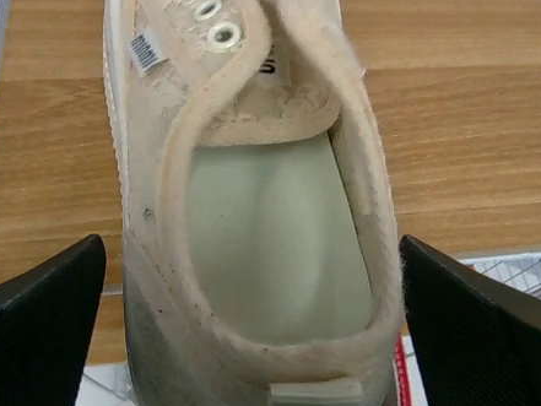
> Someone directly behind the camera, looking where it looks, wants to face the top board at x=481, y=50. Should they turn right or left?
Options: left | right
right
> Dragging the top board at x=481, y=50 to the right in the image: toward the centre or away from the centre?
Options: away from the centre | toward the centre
away from the centre
